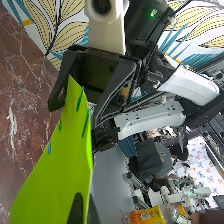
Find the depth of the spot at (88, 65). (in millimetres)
207 mm
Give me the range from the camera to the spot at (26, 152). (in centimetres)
31.4 cm
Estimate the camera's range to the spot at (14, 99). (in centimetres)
34.1 cm
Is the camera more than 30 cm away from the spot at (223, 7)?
yes
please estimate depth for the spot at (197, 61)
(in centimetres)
78.8 cm
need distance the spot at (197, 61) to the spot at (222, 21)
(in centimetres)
15.6 cm
